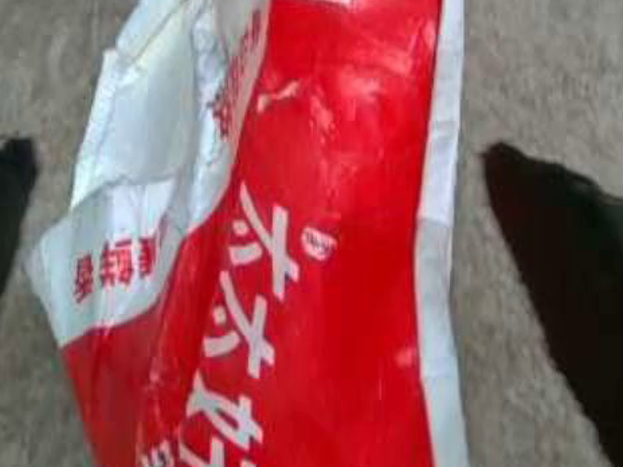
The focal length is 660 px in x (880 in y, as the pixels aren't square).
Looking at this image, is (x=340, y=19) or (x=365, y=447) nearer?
(x=365, y=447)

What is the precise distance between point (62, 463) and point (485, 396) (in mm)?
93

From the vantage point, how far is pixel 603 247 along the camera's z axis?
0.348 feet

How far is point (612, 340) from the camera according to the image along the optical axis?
10.4cm

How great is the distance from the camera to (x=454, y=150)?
0.176m

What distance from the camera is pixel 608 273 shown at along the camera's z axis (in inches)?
4.13

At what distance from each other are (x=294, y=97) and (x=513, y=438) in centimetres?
7.6

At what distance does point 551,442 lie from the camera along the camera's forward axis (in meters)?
0.149

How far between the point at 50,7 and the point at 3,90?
0.032 meters

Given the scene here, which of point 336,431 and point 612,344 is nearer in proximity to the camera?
point 612,344

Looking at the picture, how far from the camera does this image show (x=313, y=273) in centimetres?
14.6

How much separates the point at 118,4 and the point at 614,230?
0.529 feet

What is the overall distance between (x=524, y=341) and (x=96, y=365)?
0.318ft

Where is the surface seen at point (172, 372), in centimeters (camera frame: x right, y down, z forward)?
(-2.6, 1.9, 11.8)

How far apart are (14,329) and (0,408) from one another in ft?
0.051

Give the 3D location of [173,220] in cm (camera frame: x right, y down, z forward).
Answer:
(-2.7, -0.2, 12.4)

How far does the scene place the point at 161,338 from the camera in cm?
11.8

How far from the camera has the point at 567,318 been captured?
11.5 centimetres

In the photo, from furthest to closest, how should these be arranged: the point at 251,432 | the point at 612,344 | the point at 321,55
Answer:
the point at 321,55, the point at 251,432, the point at 612,344

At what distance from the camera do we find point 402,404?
13.5 centimetres

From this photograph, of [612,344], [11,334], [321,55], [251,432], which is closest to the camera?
[612,344]

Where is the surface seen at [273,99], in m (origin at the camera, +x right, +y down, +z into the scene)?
(-0.010, -0.025, 0.163)

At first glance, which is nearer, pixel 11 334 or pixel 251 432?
pixel 251 432
